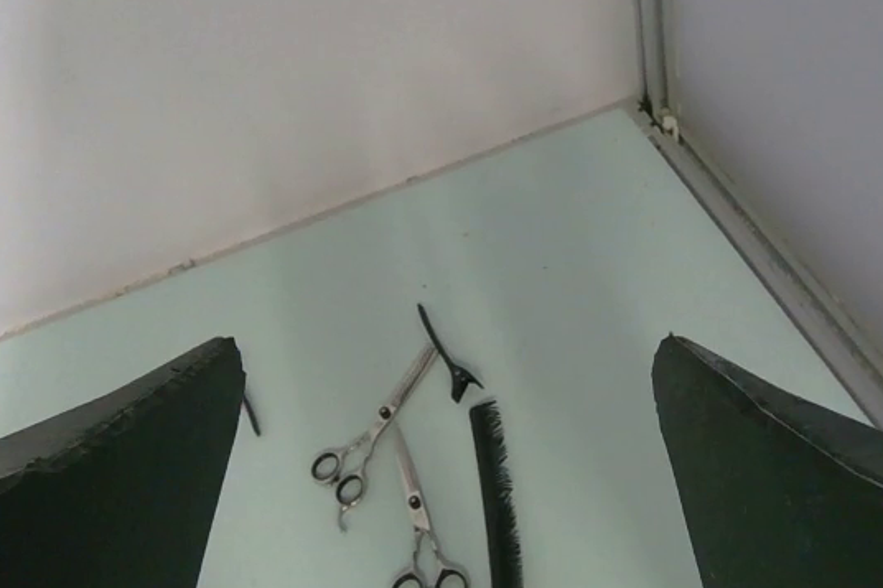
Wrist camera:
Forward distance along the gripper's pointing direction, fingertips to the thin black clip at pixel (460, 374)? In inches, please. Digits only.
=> 8.6
